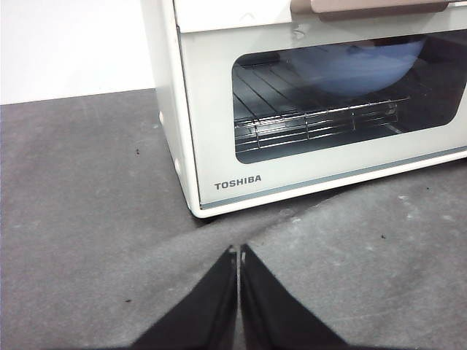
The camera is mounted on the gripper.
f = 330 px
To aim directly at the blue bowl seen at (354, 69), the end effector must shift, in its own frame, up.
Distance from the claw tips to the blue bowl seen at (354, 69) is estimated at 24.5 centimetres.
